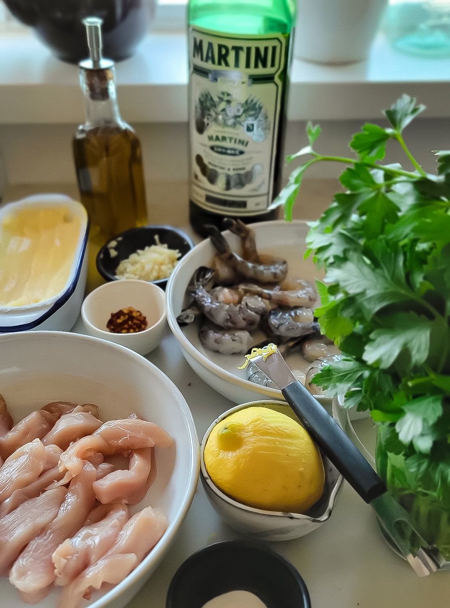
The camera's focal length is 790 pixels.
Q1. What size is the black bowl near (137, 243) along its longest edge?
(1) 14.9 cm
(2) 8.0 cm
A1. 2

Q2. Determine the physical width of the small white bowl of chilli flakes near (126, 314).
(1) 4.1 cm
(2) 10.2 cm
(3) 16.0 cm
(4) 6.5 cm
A2. 4

Q3. The yellow lemon — how wide is it in reality?
(1) 8.8 cm
(2) 5.7 cm
(3) 13.6 cm
(4) 21.0 cm
A3. 2

Q4. Which is nearer to the camera, would you say: the black bowl near (137, 243) or the yellow lemon?
(1) the black bowl
(2) the yellow lemon
A4. 2

